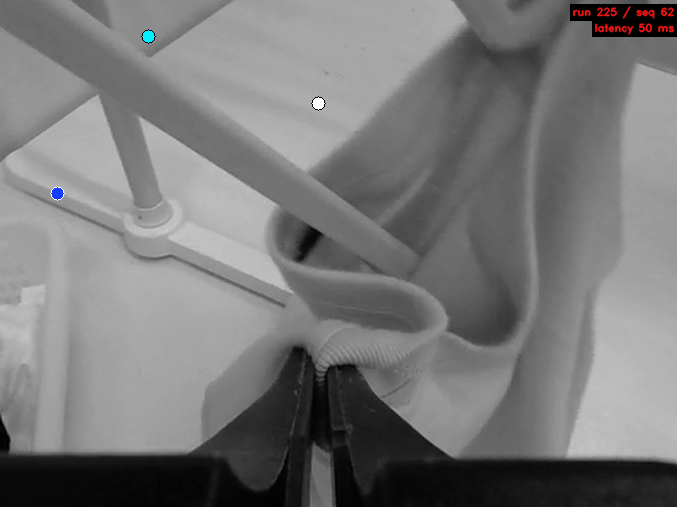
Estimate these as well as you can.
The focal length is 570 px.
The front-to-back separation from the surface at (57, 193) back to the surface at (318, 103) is 4 inches.
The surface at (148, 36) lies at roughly 28 inches from the camera.
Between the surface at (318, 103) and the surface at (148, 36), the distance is 9 inches.
